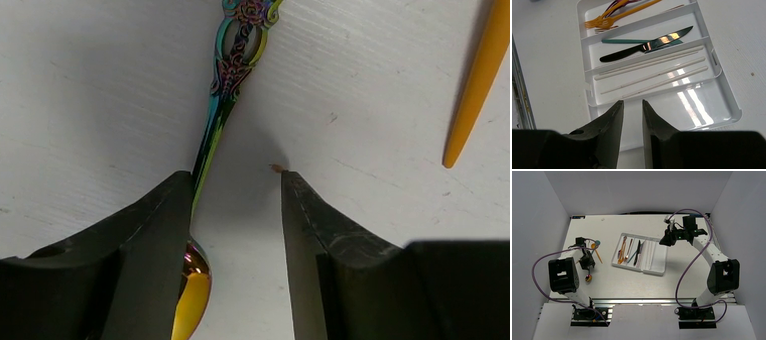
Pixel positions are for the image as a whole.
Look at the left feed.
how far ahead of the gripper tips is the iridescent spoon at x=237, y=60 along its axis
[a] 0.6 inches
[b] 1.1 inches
a
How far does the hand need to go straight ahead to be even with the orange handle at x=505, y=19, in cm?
1.9 centimetres
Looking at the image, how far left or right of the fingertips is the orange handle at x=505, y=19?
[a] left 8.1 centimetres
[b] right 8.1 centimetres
b
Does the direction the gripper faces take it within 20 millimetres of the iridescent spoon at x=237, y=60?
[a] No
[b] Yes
a
